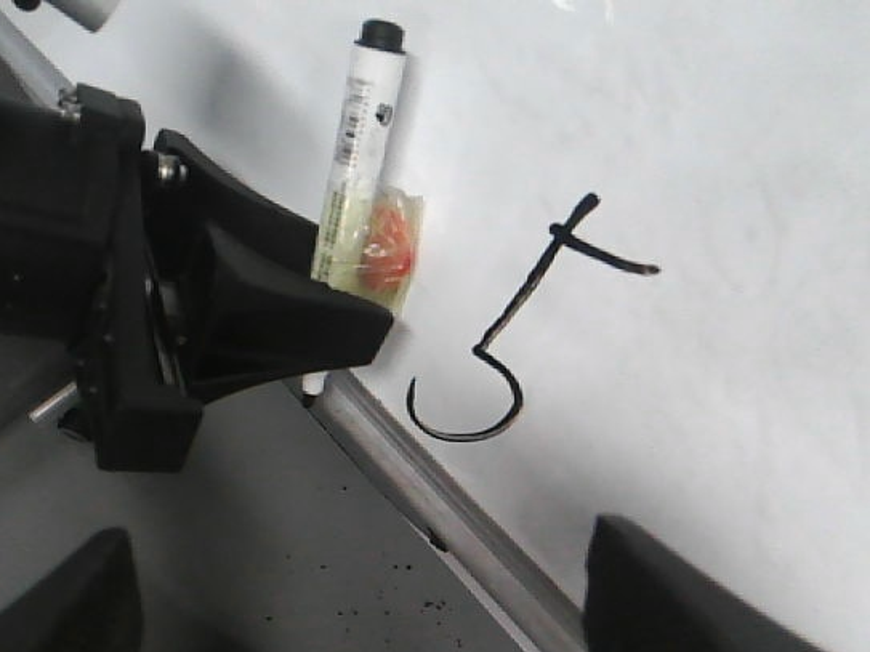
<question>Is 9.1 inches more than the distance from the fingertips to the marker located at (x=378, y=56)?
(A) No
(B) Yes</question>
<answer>B</answer>
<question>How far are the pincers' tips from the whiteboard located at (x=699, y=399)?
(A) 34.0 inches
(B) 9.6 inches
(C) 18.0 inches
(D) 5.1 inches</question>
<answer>D</answer>
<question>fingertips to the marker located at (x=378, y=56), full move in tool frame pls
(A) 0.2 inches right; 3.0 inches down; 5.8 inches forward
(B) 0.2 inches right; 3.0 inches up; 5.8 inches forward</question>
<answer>B</answer>
